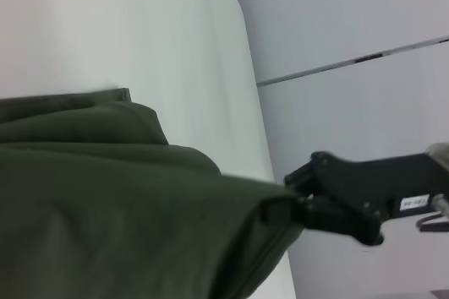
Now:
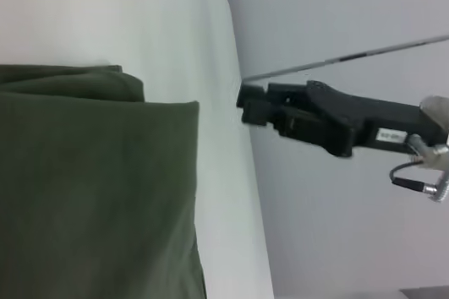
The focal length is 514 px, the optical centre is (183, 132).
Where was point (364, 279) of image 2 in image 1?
[387, 283]
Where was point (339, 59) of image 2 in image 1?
[354, 61]
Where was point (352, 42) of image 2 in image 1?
[367, 43]
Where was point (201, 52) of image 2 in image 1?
[213, 61]
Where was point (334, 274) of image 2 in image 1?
[357, 278]
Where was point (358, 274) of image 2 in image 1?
[381, 278]
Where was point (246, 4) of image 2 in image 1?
[258, 9]
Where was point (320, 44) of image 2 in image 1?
[334, 46]
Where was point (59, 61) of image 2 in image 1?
[66, 85]
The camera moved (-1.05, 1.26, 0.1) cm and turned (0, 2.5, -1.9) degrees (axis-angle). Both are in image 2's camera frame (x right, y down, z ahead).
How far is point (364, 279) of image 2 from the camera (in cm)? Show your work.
Same point in image 1: (387, 283)
Lens distortion: small
With the camera's turn undone = (387, 283) rotated by (0, -2.5, 1.9) degrees = (356, 287)
Parallax in x = 356 - 364 = -8 px, too small to triangulate
Depth: about 81.4 cm
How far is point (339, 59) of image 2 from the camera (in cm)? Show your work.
Same point in image 1: (354, 61)
Lens distortion: small
With the camera's turn undone = (354, 61) rotated by (0, -2.5, 1.9) degrees = (332, 67)
Parallax in y = 67 - 59 = 8 px, too small to triangulate
Depth: about 81.7 cm
